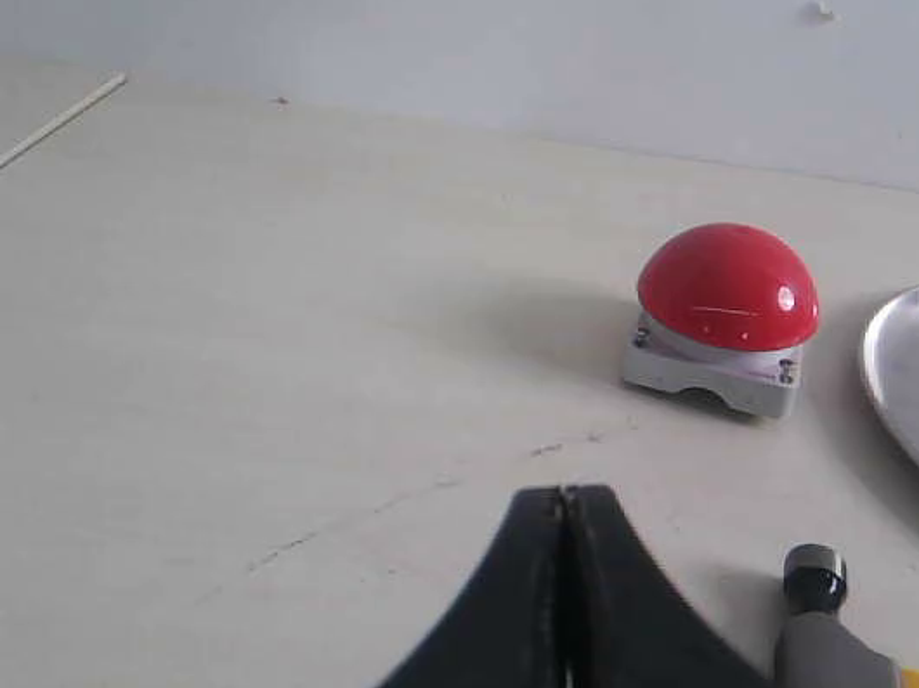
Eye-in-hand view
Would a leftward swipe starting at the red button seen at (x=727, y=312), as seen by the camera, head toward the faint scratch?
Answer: yes
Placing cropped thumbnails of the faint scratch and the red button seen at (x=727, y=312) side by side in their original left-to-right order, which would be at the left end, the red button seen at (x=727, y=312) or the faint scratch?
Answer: the faint scratch
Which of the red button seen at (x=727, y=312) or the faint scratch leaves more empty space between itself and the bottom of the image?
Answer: the red button
